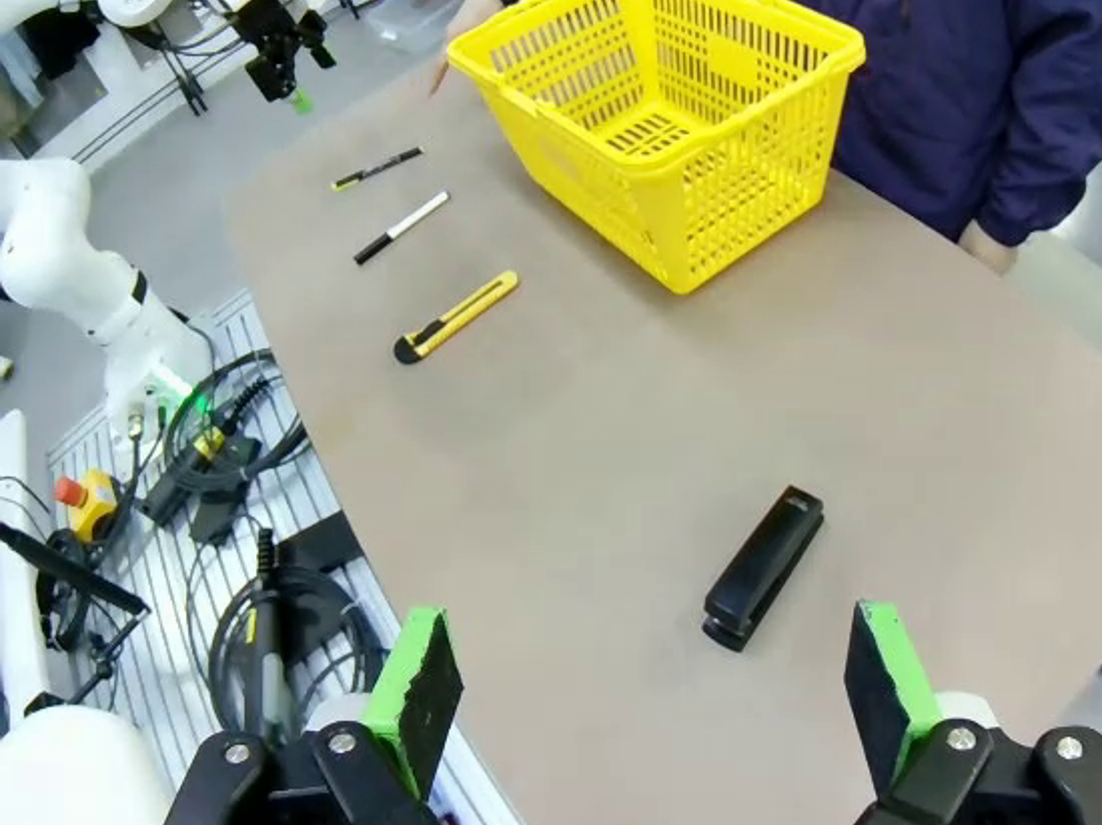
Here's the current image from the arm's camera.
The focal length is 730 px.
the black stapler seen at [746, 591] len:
0.12 m
